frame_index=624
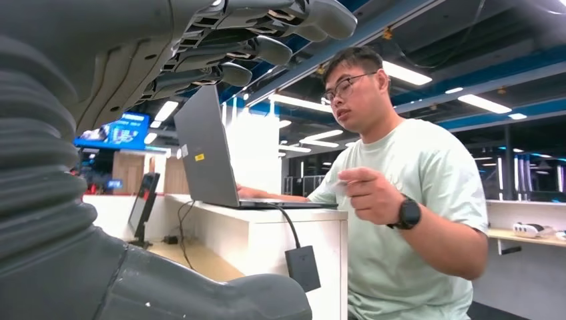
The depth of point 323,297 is 47 cm.
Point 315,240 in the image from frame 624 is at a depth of 47 cm.
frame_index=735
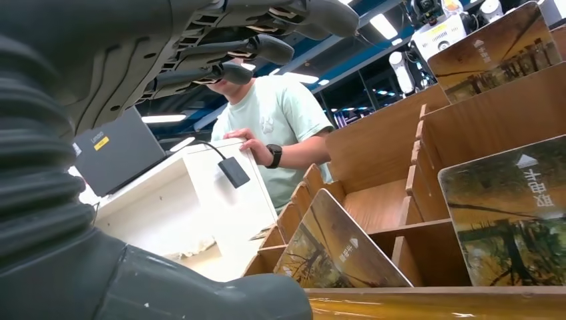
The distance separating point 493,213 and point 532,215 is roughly 1 cm.
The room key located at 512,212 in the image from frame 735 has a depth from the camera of 8 cm.
